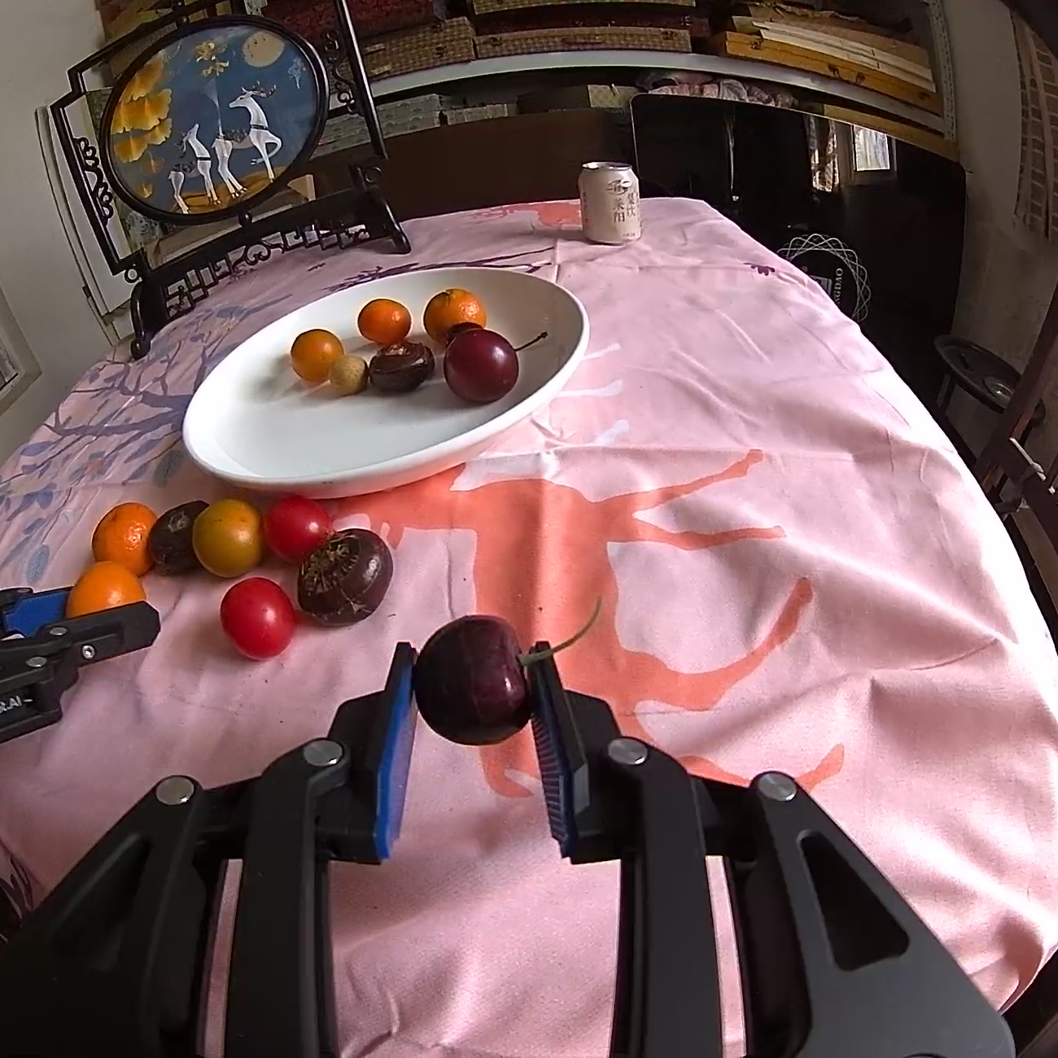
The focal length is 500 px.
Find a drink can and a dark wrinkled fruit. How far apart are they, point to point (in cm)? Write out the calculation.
Drink can: pixel (606, 185), depth: about 40.8 cm
Dark wrinkled fruit: pixel (344, 578), depth: about 18.0 cm
Offset in the image plane: about 41.1 cm
Depth offset = 40.8 - 18.0 = 22.8 cm
Straight-line distance = sqrt(offset in the image plane^2 + depth offset^2) = sqrt(41.1^2 + 22.8^2) = 47.0 cm
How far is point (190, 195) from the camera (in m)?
0.455
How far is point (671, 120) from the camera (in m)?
2.385
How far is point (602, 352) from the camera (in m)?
0.291
